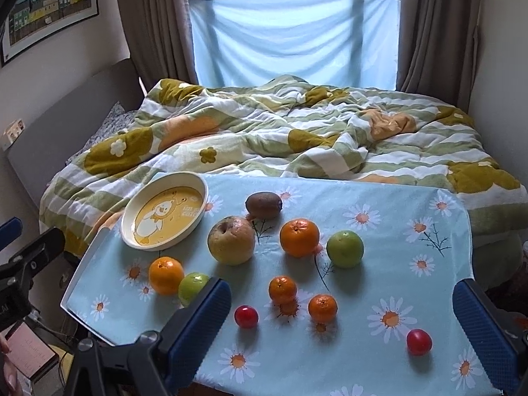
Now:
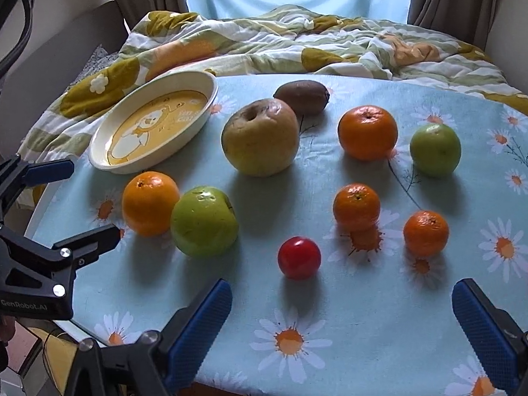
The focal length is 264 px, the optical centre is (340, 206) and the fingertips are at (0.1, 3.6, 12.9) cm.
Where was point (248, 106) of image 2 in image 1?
[222, 220]
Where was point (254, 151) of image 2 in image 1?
[225, 253]
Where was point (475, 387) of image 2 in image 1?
out of view
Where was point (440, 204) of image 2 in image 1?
[344, 287]
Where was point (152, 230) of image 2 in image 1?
[167, 291]
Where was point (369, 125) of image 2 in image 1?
[296, 236]
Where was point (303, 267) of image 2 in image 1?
[247, 322]
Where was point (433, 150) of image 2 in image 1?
[338, 252]
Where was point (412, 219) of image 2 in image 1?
[312, 300]
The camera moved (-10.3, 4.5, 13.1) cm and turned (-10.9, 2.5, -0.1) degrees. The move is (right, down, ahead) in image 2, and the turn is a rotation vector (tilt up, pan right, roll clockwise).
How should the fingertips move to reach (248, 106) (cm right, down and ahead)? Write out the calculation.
Match in image 1: (222, 220)
Lens distortion: too large to triangulate
Depth ≈ 21.8 cm
Right of the camera ≈ -8.4 cm
Down from the camera ≈ -9.2 cm
From the fingertips = (right, down, depth) − fingertips = (-8.4, -9.2, 21.8) − (0.1, 3.6, 12.9) = (-8.5, -12.8, 8.9) cm
Is that point where the fingertips would close? no
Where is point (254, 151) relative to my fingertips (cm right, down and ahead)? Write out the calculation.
Match in image 1: (225, 253)
Lens distortion: too large to triangulate
Depth ≈ 19.8 cm
Right of the camera ≈ -6.8 cm
Down from the camera ≈ -4.4 cm
From the fingertips = (right, down, depth) − fingertips = (-6.8, -4.4, 19.8) − (0.1, 3.6, 12.9) = (-6.9, -8.0, 6.9) cm
Is that point where the fingertips would close? no
